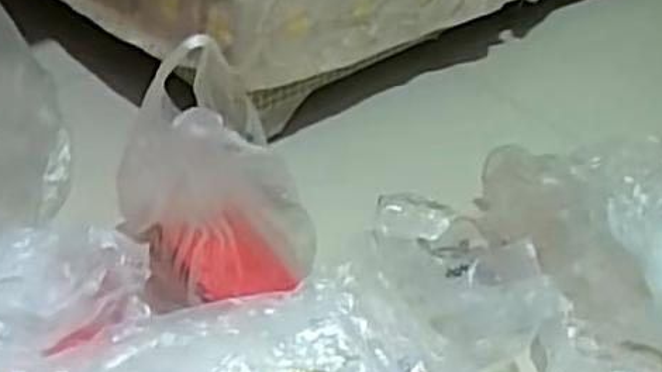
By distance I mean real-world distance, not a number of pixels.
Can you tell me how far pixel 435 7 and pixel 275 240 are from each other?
49.6 centimetres

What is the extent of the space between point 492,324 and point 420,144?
1.622ft

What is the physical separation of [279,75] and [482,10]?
369 mm

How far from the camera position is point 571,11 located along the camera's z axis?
59.77 inches

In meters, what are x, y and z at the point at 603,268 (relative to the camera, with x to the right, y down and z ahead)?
(0.289, 0.087, 0.951)

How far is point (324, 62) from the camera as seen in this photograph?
1196 millimetres

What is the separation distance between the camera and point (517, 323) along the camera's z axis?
0.924 m

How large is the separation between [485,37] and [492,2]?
133 mm

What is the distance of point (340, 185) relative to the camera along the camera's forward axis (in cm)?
130.3

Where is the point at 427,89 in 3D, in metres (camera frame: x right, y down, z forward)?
(0.148, -0.148, 1.371)

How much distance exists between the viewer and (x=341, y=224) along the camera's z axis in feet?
4.291

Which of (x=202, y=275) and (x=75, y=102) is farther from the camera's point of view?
(x=75, y=102)

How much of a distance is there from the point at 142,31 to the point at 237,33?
8.40 inches

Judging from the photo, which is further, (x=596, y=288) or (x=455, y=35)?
(x=455, y=35)

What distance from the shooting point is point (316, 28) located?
115.1 centimetres

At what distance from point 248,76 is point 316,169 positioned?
0.732 ft

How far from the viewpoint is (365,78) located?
1.293 m

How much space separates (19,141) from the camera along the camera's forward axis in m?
1.180

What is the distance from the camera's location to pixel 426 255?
999mm

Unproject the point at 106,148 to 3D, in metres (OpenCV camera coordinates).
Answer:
(-0.283, -0.047, 1.125)

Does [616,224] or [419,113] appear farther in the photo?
[419,113]
